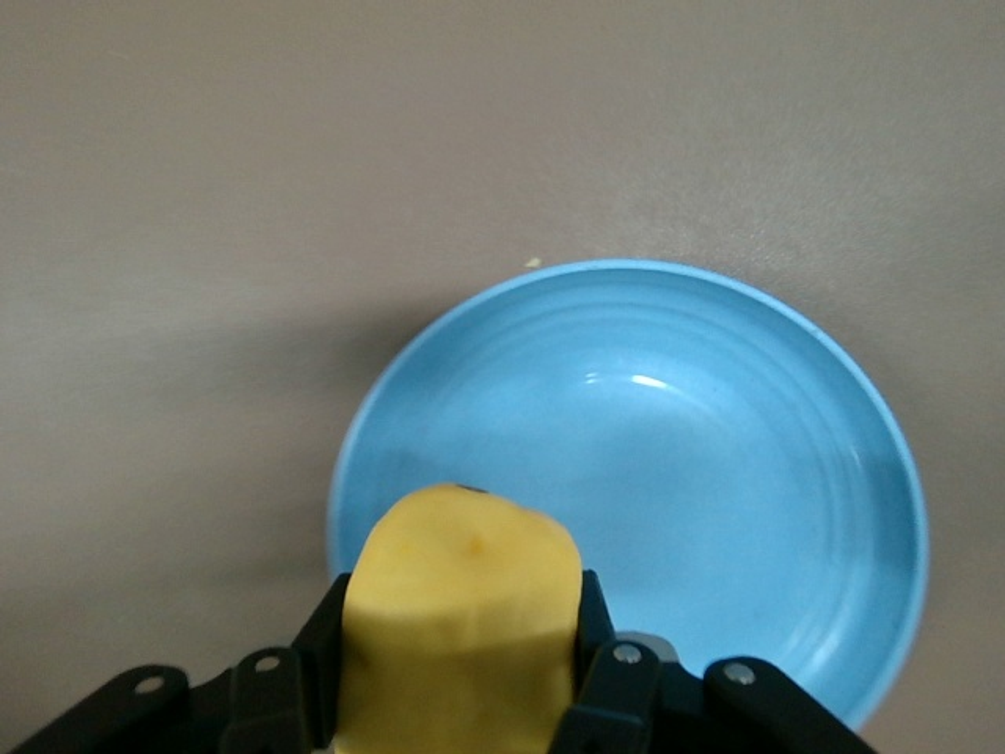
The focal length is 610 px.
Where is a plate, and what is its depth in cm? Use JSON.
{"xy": [724, 464], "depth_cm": 21.4}
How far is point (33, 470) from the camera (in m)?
0.254
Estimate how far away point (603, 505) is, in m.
0.220
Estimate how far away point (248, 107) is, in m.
0.223
